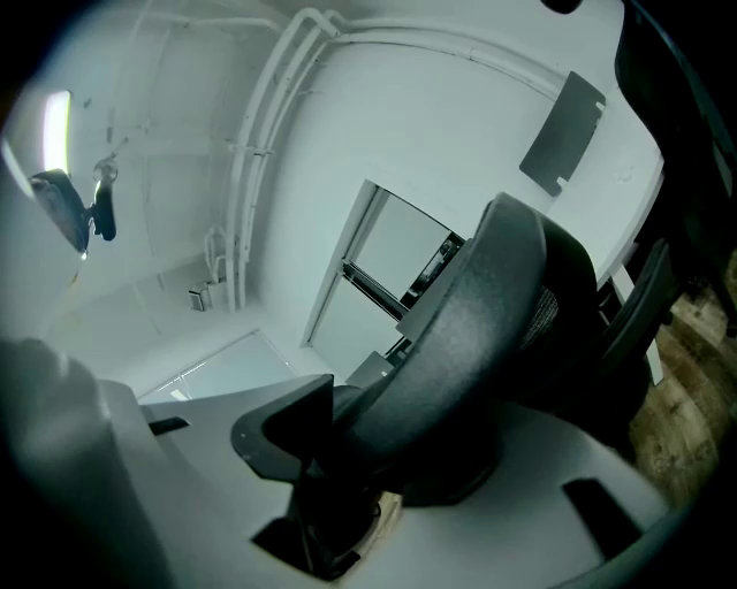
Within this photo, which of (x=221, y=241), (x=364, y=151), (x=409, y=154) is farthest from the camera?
(x=221, y=241)

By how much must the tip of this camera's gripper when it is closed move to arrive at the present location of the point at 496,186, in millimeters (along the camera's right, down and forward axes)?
(700, -613, 619)

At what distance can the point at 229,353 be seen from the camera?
175.5 cm

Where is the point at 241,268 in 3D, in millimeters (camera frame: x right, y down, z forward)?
(-1512, -273, 1820)

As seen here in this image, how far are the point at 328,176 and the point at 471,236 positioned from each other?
1100 millimetres

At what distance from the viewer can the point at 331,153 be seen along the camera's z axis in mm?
1111

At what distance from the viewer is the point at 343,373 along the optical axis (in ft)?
7.00

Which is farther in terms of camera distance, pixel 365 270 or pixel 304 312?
pixel 304 312

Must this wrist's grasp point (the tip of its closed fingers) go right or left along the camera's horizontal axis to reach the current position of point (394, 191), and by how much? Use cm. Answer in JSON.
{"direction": "right", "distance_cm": 17.7}

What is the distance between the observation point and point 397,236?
128.3 cm

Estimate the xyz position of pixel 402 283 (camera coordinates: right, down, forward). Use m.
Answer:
(0.284, -0.063, 1.397)

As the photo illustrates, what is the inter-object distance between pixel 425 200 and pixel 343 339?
1.57m

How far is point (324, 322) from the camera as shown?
1.98 metres

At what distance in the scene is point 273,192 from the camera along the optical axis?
154.2 centimetres

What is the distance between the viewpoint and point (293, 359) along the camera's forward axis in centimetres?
208.2

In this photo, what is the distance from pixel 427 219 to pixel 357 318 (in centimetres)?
108.4

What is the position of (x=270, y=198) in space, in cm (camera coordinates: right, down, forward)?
(-104.0, -99.4, 159.6)

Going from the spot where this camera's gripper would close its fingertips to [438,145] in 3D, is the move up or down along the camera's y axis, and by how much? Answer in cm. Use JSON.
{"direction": "up", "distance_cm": 89.0}

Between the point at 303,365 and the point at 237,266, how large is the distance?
1510 mm

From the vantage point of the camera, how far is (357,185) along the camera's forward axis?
110.8cm

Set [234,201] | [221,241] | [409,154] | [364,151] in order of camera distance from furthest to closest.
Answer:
1. [221,241]
2. [234,201]
3. [364,151]
4. [409,154]

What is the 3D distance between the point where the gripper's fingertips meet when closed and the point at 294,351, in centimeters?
239.0

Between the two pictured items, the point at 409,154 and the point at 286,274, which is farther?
the point at 286,274

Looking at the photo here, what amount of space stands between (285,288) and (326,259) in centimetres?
80.9

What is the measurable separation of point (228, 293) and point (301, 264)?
46.50 inches

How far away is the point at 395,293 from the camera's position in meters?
1.46

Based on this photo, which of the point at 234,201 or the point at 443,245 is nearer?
the point at 443,245
